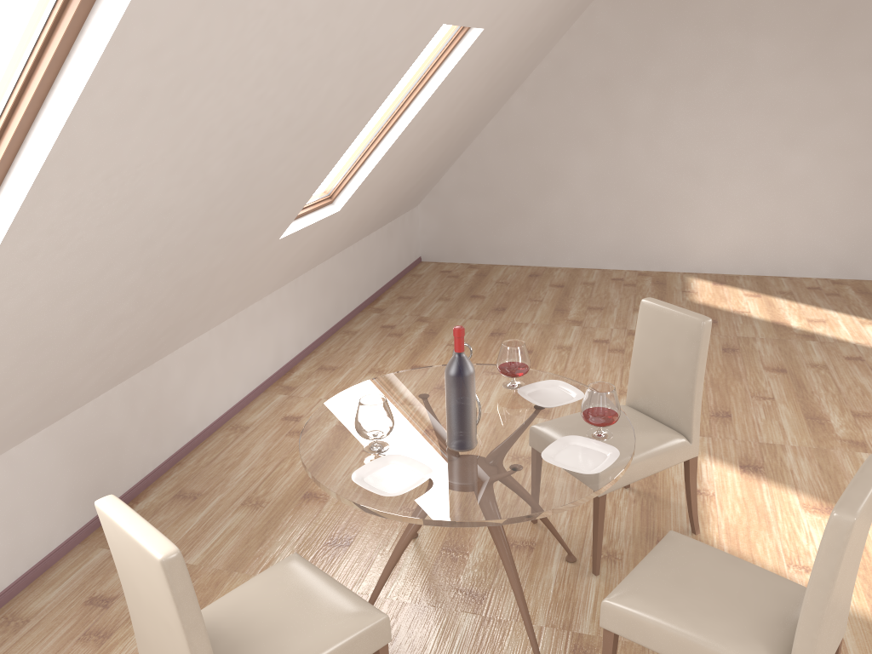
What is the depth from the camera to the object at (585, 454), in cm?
249.1
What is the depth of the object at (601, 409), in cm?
262.1
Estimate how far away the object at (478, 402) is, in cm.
269.6
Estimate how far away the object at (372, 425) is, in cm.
259.1
